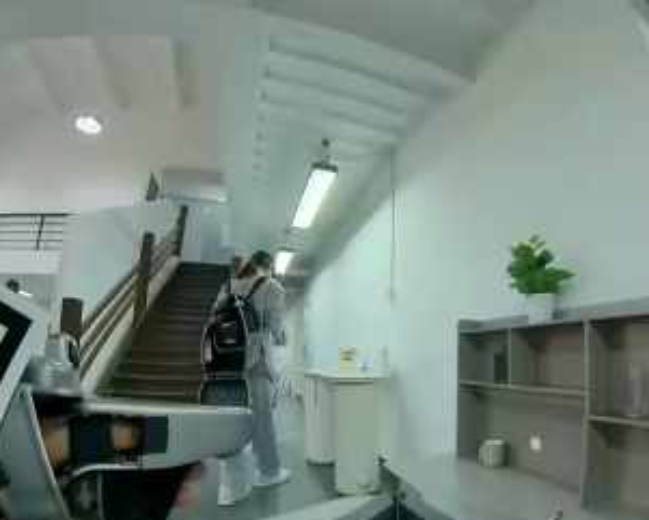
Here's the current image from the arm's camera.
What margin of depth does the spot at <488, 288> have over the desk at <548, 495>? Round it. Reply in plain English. With the desk at <548, 495> set to zero depth, the spot at <488, 288> sits at 0.7 m.
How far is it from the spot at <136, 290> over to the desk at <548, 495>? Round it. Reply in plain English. From the spot at <136, 290> to the desk at <548, 495> it is 5.0 m.
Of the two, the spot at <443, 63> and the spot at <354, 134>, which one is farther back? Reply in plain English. Between the spot at <443, 63> and the spot at <354, 134>, the more distant from the lens is the spot at <354, 134>.
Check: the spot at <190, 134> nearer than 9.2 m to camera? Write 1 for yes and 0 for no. 1
